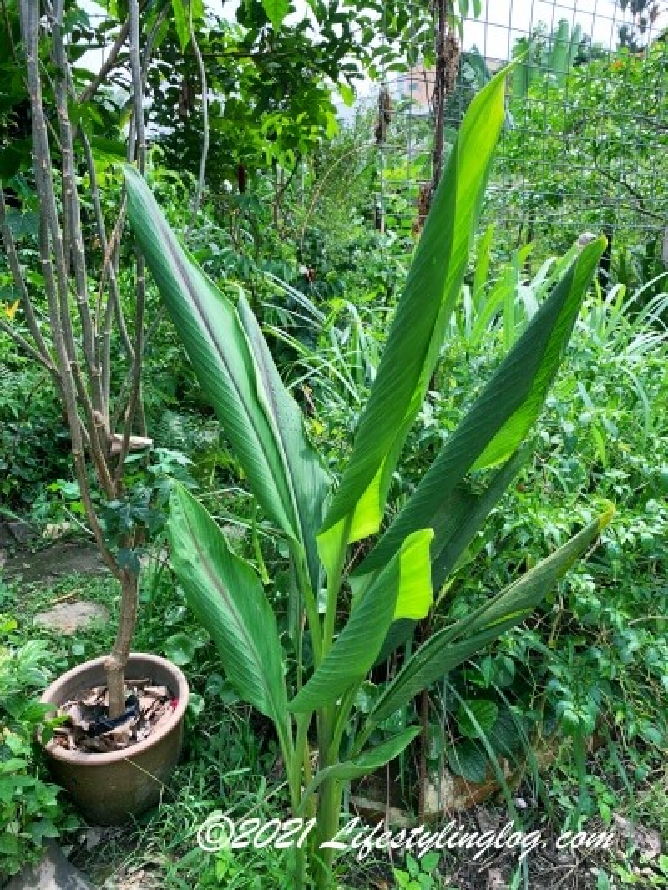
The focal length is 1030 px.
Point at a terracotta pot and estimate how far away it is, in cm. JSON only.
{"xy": [129, 765], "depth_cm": 202.2}
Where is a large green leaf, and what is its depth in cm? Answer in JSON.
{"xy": [416, 328], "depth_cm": 149.4}
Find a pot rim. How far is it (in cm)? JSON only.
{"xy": [134, 748], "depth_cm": 201.8}
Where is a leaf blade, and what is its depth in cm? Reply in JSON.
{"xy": [227, 605], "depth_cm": 180.5}
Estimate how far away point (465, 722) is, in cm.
216.5
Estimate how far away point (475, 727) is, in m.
2.110
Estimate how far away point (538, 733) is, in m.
2.207
